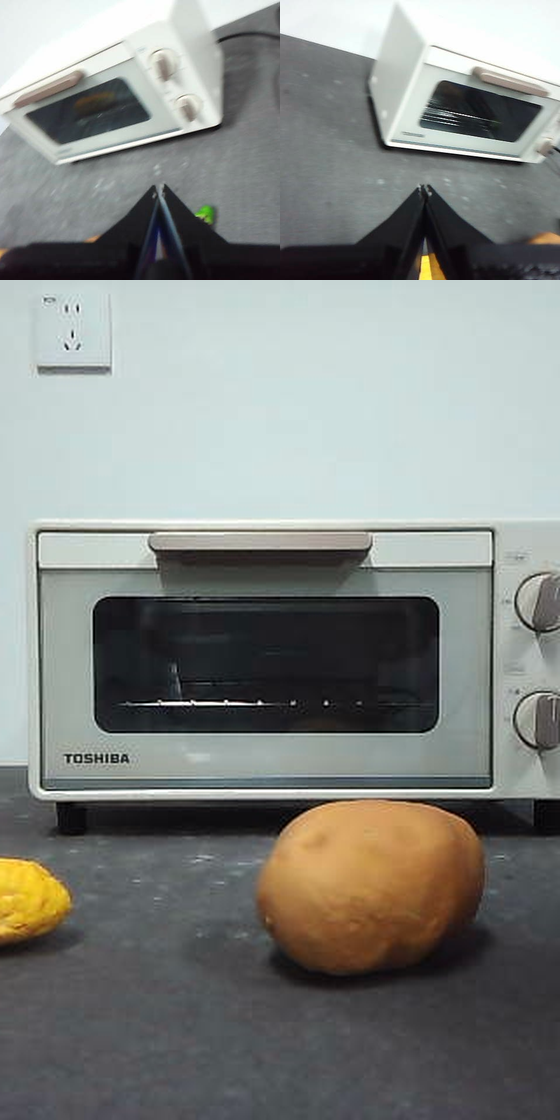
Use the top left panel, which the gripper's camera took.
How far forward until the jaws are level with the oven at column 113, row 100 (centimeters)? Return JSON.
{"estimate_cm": 28.6}

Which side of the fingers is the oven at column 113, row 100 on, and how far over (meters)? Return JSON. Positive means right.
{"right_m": -0.069}

